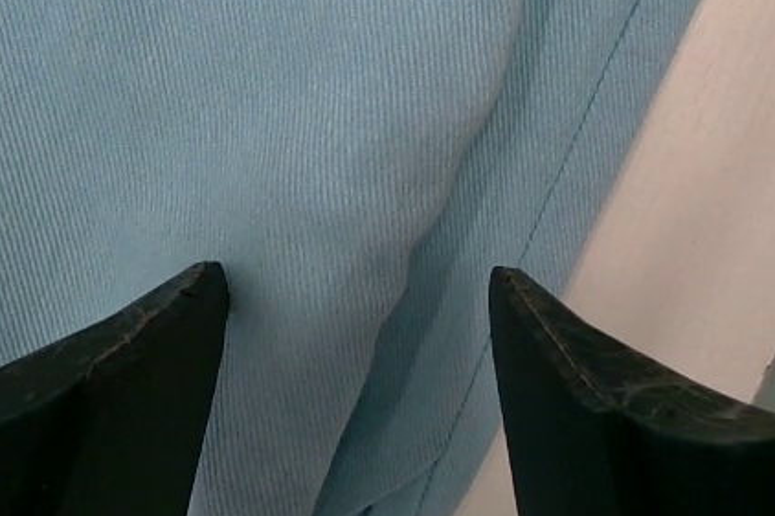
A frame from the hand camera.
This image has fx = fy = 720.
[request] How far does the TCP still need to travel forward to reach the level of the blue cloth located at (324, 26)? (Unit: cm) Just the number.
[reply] 4.4
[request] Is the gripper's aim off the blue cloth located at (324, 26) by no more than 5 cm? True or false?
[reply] True.
